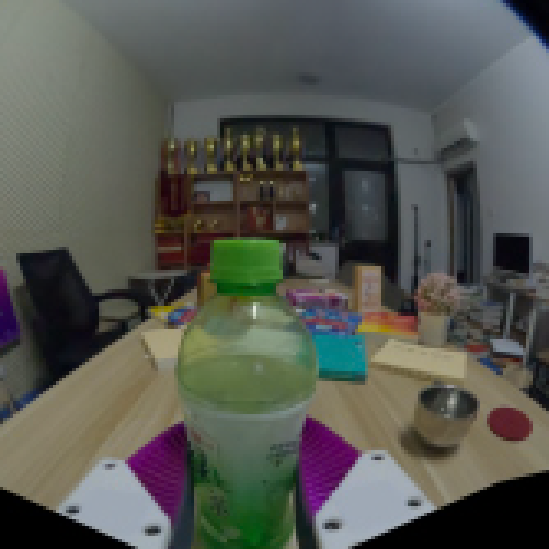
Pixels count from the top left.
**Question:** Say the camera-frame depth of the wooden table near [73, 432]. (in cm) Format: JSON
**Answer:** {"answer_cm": 23.8}

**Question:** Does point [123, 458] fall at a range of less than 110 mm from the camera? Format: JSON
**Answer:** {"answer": false}

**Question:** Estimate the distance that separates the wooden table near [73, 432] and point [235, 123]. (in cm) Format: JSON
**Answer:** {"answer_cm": 369.4}

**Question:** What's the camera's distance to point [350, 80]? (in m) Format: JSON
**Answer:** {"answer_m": 2.748}

